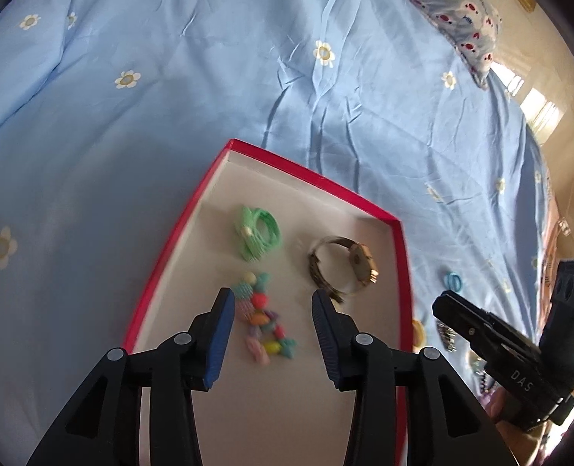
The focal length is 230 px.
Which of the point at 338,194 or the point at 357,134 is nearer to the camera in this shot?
the point at 338,194

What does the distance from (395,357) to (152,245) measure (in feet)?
0.586

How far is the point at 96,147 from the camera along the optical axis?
0.616 feet

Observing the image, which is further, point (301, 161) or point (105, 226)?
point (301, 161)

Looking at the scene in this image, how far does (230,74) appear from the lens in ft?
0.975

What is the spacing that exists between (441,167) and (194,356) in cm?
53.9

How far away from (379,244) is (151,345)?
0.769ft

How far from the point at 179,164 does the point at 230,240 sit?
0.111 m

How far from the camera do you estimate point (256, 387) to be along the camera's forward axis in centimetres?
13.0

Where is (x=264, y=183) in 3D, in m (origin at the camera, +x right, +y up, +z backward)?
(-0.022, 0.048, -0.223)

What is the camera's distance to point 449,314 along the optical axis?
131 millimetres

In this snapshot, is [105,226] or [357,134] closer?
[105,226]

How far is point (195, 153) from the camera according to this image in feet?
0.775

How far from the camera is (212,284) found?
0.157 m

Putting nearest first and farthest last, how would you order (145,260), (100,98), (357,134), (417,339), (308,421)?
1. (308,421)
2. (145,260)
3. (417,339)
4. (100,98)
5. (357,134)

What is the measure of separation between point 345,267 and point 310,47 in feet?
1.112

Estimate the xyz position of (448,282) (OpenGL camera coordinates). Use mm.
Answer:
(235, -70, -274)

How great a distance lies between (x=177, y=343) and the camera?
70 millimetres

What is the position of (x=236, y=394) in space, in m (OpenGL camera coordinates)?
(-0.031, -0.104, -0.122)

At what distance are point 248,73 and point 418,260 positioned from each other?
1.210 ft

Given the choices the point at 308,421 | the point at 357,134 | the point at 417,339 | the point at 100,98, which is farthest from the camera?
the point at 357,134

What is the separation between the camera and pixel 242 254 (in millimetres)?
177

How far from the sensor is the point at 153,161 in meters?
0.208
